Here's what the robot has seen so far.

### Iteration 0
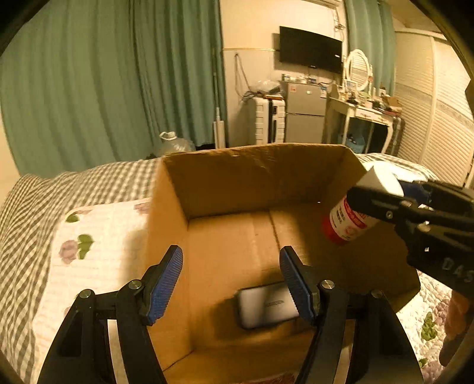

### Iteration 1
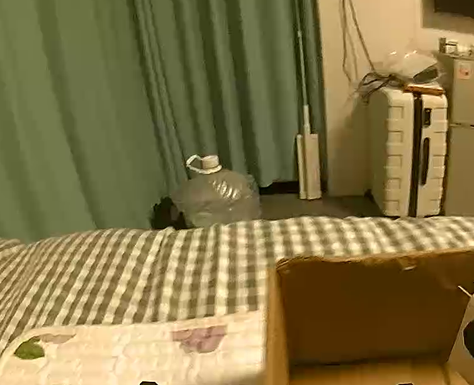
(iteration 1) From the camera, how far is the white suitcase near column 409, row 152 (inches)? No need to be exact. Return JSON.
{"value_in": 59}
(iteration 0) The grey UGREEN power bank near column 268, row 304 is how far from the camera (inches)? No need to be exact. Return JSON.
{"value_in": 6}
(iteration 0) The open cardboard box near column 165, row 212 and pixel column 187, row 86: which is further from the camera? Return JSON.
{"value": "pixel column 187, row 86"}
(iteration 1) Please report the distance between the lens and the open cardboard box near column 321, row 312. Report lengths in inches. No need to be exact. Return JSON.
{"value_in": 8}
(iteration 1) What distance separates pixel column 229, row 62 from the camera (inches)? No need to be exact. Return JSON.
{"value_in": 78}
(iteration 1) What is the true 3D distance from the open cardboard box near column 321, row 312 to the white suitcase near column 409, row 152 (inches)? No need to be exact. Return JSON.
{"value_in": 58}
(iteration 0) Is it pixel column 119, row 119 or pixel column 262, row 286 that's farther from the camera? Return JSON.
{"value": "pixel column 119, row 119"}
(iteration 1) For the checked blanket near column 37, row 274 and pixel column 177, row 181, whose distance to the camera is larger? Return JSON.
{"value": "pixel column 177, row 181"}
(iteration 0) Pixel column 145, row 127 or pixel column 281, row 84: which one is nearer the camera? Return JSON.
{"value": "pixel column 281, row 84"}
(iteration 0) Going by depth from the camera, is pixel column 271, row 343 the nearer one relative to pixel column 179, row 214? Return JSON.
{"value": true}
